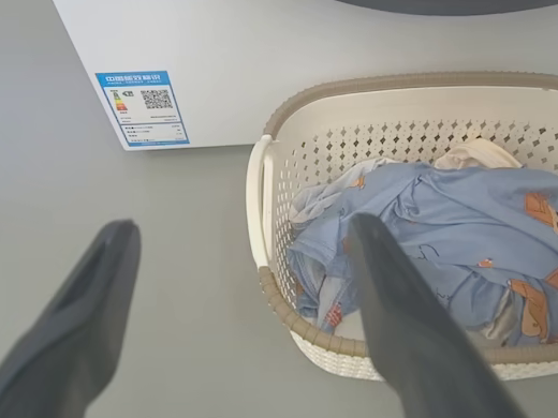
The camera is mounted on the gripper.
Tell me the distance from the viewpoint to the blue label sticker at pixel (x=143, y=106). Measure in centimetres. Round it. approx. 48 centimetres
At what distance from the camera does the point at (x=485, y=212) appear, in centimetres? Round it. approx. 39 centimetres
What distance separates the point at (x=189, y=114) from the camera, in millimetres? approx. 492 millimetres
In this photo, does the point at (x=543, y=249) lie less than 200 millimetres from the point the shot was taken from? no
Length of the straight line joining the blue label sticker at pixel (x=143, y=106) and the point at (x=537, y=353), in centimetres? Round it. approx. 36 centimetres
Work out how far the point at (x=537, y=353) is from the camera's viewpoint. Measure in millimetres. approx. 312 millimetres
